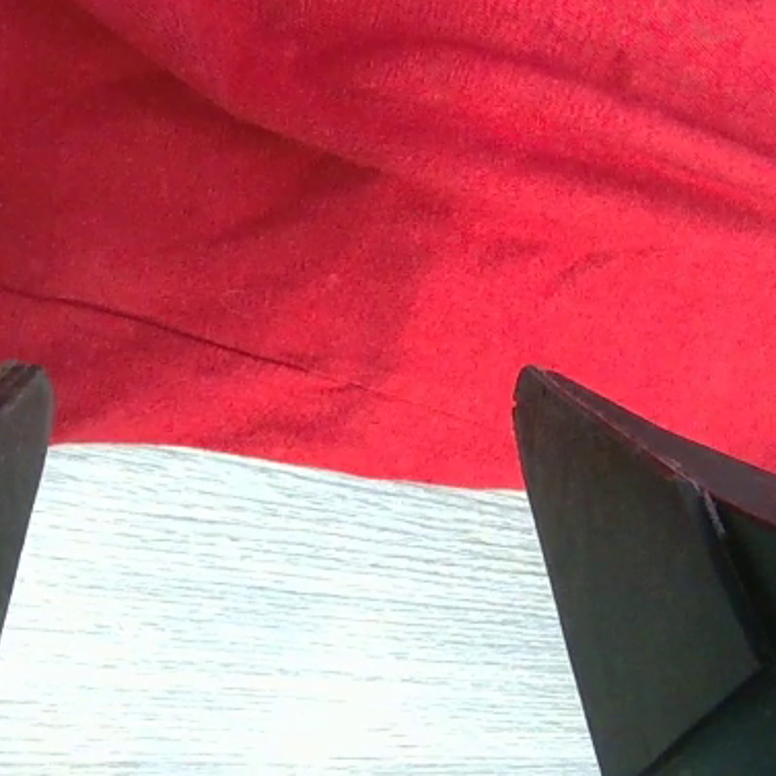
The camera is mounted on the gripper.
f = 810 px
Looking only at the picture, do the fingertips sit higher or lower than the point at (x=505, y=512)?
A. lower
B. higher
B
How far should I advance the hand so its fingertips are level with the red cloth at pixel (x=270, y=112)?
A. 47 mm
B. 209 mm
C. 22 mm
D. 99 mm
A
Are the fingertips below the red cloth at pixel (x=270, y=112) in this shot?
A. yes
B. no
A
